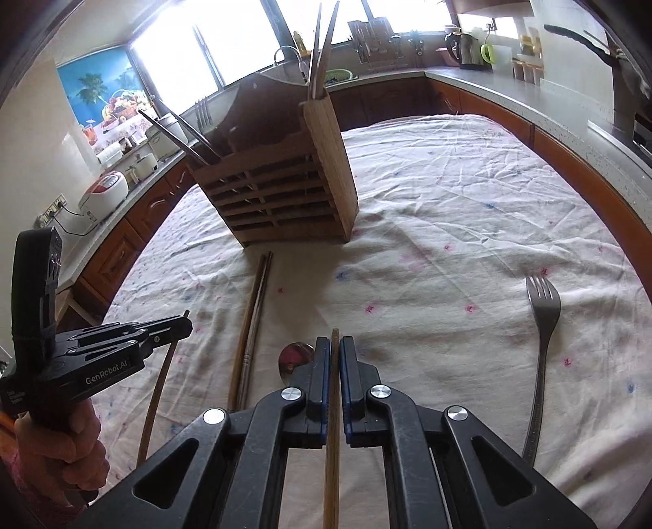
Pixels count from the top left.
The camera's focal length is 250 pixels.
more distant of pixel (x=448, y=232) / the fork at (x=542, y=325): Pixel (x=448, y=232)
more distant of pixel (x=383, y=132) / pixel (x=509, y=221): Pixel (x=383, y=132)
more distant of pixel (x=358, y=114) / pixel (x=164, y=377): Pixel (x=358, y=114)
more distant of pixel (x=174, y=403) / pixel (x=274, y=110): Pixel (x=274, y=110)
